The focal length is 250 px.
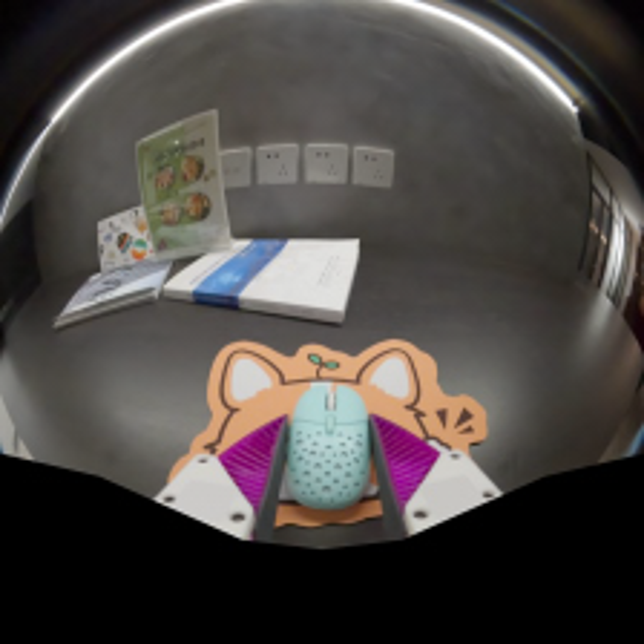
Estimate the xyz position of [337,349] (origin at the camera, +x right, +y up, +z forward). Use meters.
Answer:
(0.017, -0.031, 0.279)

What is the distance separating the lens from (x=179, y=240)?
0.462 meters

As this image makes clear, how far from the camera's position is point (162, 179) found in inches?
15.00

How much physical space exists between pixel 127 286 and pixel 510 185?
3.105 feet

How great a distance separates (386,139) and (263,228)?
0.349 m

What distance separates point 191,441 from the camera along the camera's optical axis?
0.578ft

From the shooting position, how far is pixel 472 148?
0.409 m

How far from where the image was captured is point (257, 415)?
0.202 meters

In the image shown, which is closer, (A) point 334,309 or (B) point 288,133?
(A) point 334,309

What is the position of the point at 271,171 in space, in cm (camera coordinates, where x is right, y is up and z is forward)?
(-10.9, 32.1, 46.2)

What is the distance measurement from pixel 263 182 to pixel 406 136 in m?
0.336

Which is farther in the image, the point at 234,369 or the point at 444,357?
the point at 444,357

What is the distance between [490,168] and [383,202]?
32.2 centimetres

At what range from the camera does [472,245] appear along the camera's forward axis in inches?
22.27

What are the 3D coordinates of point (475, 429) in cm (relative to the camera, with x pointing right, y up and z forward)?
(14.1, -10.0, 18.4)

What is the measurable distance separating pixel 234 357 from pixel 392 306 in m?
0.228

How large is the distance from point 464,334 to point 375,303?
13.7 cm

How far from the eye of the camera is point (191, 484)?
0.072 meters

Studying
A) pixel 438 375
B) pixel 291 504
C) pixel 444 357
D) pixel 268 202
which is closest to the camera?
pixel 291 504

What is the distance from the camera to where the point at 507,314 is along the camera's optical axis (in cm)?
34.7

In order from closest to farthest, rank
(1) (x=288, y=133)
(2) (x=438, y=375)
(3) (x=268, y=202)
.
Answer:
(2) (x=438, y=375)
(1) (x=288, y=133)
(3) (x=268, y=202)

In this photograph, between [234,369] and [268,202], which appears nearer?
[234,369]

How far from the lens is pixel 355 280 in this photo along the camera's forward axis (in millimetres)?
419
